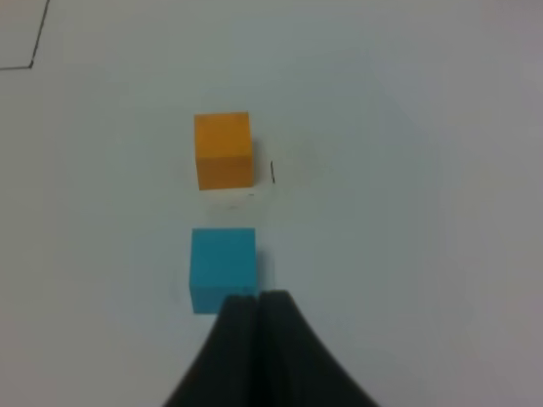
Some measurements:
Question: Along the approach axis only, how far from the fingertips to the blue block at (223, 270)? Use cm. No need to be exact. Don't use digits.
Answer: Twenty-one centimetres.

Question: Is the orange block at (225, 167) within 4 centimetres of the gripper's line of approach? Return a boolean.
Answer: False

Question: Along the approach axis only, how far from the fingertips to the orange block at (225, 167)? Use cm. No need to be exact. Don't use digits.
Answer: Twenty-eight centimetres.

